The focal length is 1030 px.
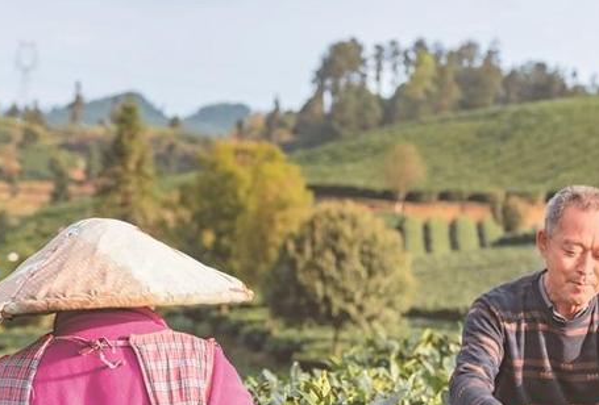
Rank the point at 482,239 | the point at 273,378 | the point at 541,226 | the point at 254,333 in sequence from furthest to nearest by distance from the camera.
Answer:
the point at 482,239 → the point at 254,333 → the point at 273,378 → the point at 541,226

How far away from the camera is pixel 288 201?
36482mm

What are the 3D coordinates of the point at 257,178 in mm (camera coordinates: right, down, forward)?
(-1616, -933, 39700)

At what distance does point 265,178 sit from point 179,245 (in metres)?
5.62

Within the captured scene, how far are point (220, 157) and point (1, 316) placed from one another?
129 ft

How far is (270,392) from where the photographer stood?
17.7 feet

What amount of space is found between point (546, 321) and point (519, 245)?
49.6 metres

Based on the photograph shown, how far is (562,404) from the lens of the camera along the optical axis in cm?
414

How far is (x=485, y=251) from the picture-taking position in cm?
4916

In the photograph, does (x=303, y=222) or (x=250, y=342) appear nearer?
(x=303, y=222)

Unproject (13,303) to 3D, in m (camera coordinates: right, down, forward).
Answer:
(-0.84, 0.30, 3.05)

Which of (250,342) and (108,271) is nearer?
(108,271)

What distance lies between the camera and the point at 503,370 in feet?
13.6

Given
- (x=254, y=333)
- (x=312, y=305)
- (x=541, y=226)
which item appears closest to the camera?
(x=541, y=226)

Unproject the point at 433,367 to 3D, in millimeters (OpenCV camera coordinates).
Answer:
(870, 1070, 6592)

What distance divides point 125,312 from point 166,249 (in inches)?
10.1

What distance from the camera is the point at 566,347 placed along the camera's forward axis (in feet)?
13.3

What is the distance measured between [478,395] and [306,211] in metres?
32.3

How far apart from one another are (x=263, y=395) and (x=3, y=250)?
236 feet

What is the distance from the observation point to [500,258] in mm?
46020

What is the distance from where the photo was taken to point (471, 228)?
213 ft

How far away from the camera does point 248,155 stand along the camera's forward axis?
45658 millimetres

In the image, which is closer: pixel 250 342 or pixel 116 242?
pixel 116 242
